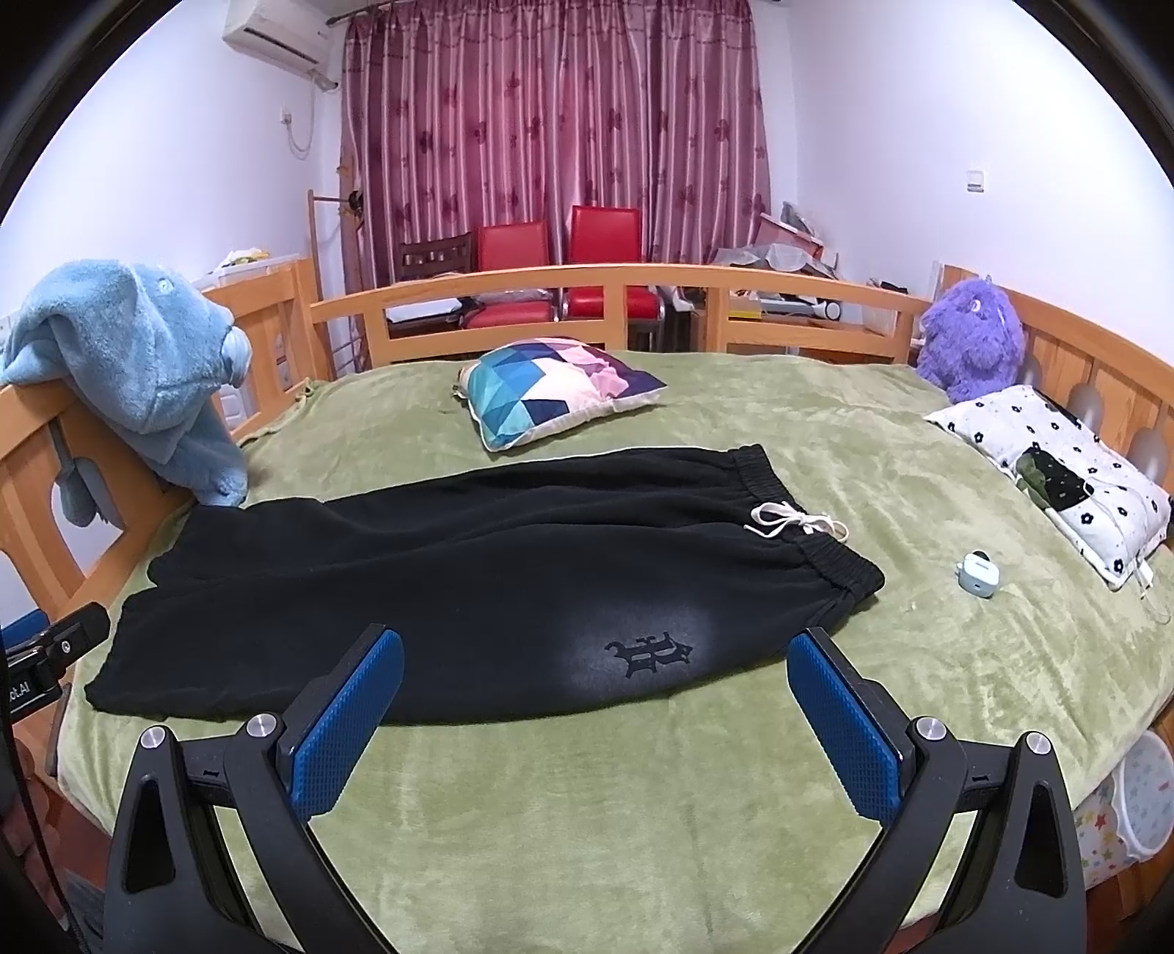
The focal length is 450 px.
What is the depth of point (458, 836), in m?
0.25
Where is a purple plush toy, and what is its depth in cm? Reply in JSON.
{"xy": [968, 337], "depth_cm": 87.5}
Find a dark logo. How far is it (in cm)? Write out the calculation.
Location: (649, 654)
Edges: (622, 659), (692, 646)
Span in pixels = sqrt((692 - 622)**2 + (659 - 646)**2) = 71 px
Physical span ~ 6.3 cm
Depth = focal length * physical span / span in pixels = 450 * 6.3 / 71 = 39.9 cm
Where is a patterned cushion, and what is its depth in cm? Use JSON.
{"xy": [558, 389], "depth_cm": 76.7}
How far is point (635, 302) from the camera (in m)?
1.83
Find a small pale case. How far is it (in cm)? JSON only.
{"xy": [975, 573], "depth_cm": 42.0}
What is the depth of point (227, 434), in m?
0.68
